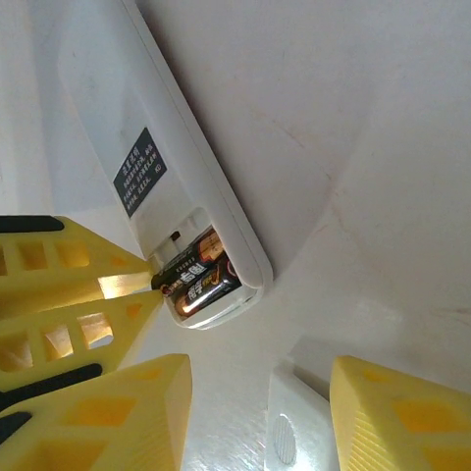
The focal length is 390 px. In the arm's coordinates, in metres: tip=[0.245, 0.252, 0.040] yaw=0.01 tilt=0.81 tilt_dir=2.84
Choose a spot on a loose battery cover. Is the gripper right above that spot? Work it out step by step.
Loose battery cover: pixel (289, 432)
Going straight down, the gripper lands at: (332, 332)
Offset right in the image ≈ -0.011 m
Offset up in the image ≈ -0.040 m
Image right, in the arm's axes = (cos(yaw), sin(yaw)) = (cos(0.01), sin(0.01)) = (1.000, 0.010)
Image up, in the arm's axes = (-sin(yaw), cos(yaw)) = (-0.010, 1.000)
Move = offset right × image right + offset up × image up = -0.011 × (1.000, 0.010) + (-0.040) × (-0.010, 1.000) = (-0.011, -0.040) m
Goal = tip + move = (0.245, 0.252) + (-0.011, -0.040) = (0.234, 0.212) m
Distance to move = √((-0.011)² + (-0.040)²) = 0.041 m
Lined up (within 0.02 m)? 0.041 ≥ 0.02, so no
